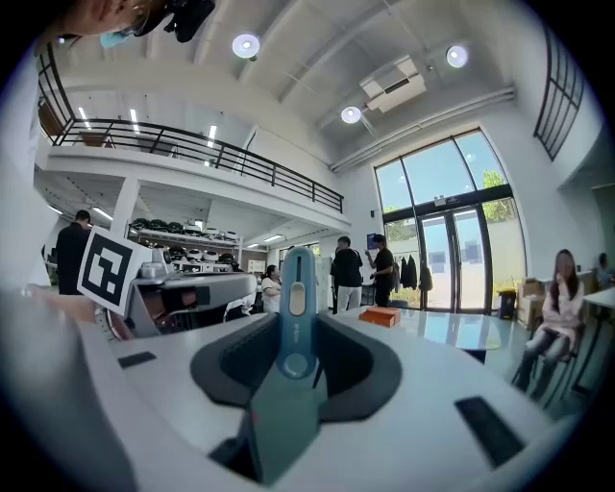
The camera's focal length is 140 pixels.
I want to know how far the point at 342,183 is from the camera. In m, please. 4.751 m
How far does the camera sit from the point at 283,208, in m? 3.038 m
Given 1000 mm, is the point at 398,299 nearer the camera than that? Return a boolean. false
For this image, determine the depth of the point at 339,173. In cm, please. 487.8 cm
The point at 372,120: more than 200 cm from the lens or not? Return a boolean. true
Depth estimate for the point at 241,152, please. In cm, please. 273.7 cm
